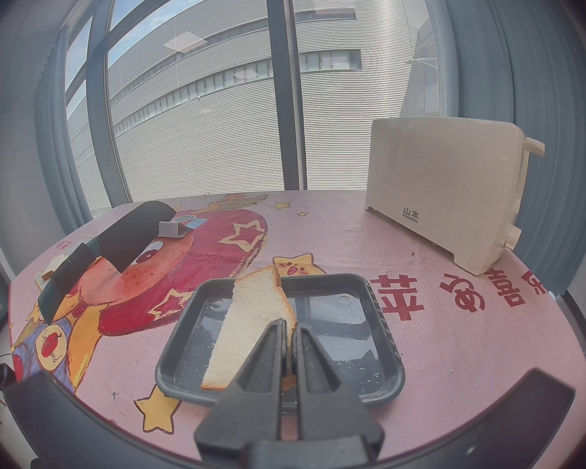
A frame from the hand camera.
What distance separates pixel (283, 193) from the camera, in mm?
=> Approximately 459mm
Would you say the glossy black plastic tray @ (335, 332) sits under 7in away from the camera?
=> Yes
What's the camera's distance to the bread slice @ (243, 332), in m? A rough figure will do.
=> Approximately 0.09m
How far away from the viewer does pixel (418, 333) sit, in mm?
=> Approximately 111mm
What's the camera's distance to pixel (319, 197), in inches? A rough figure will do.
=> Approximately 16in
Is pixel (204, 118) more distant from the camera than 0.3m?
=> Yes
